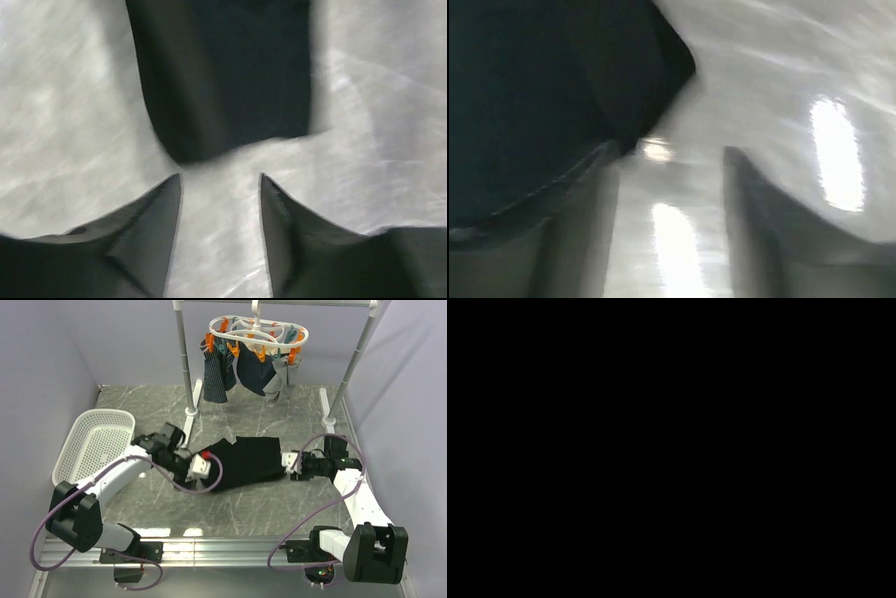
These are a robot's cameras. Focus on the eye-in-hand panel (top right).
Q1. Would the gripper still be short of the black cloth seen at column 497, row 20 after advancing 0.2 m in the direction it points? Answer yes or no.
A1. no

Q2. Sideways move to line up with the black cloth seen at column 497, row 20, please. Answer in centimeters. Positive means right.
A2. -11.2

